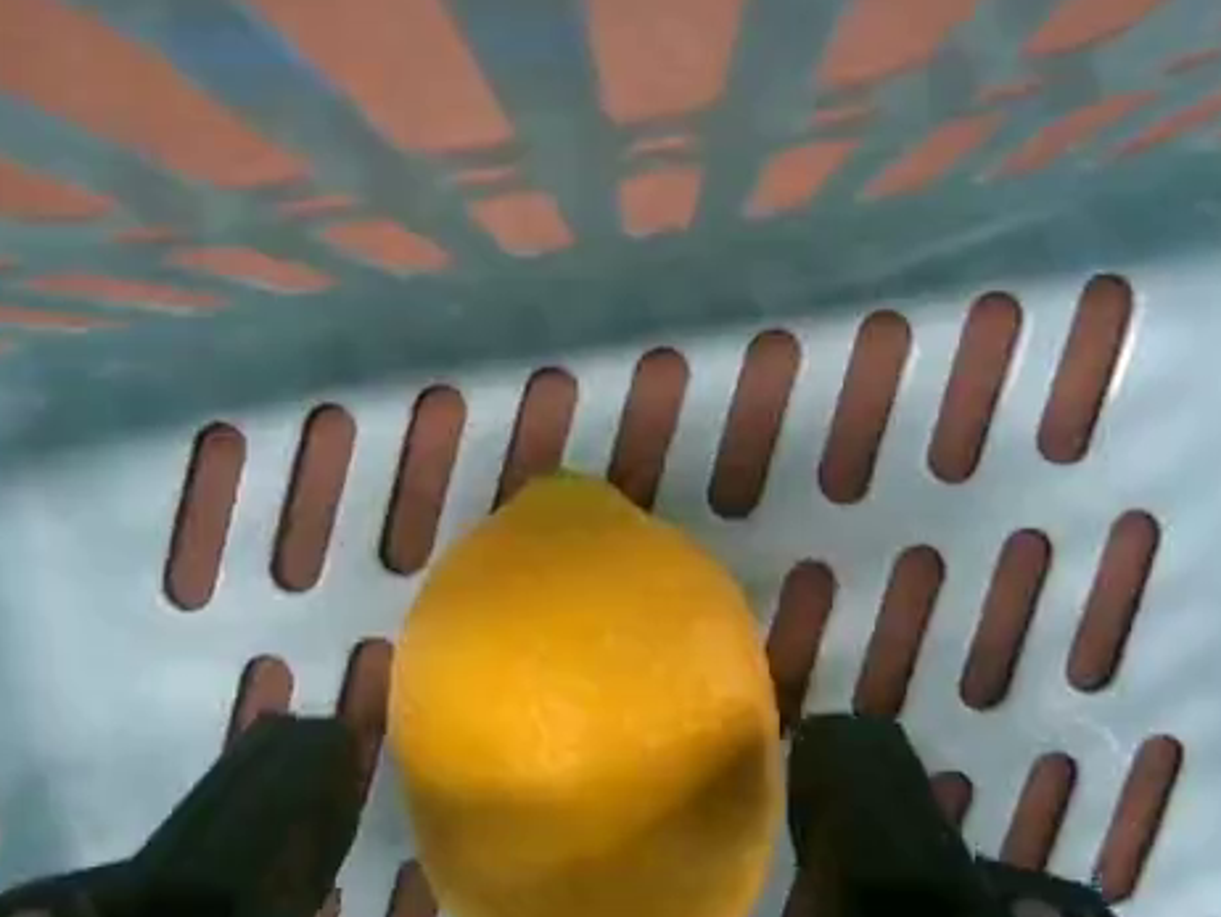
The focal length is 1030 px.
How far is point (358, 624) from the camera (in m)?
0.20
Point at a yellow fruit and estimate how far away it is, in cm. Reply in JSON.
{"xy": [588, 733], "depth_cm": 14.7}
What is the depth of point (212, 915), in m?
0.10
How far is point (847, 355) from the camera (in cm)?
19.9
